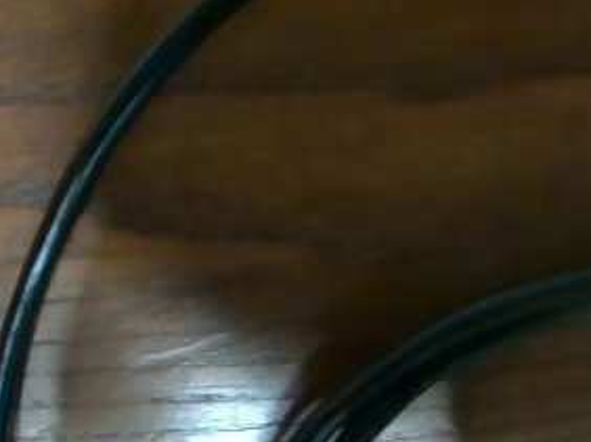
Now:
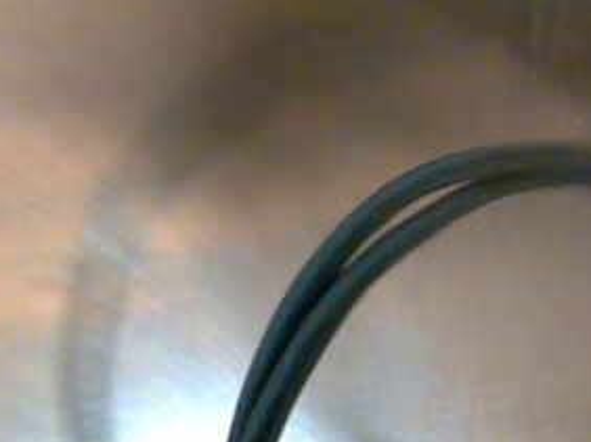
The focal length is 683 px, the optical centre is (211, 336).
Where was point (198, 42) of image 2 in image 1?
out of view
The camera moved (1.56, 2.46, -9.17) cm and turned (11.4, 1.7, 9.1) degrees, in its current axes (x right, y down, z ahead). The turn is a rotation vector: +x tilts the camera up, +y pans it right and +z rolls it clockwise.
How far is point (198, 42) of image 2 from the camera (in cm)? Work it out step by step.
In image 1: out of view, so can't triangulate
Depth: about 18.2 cm
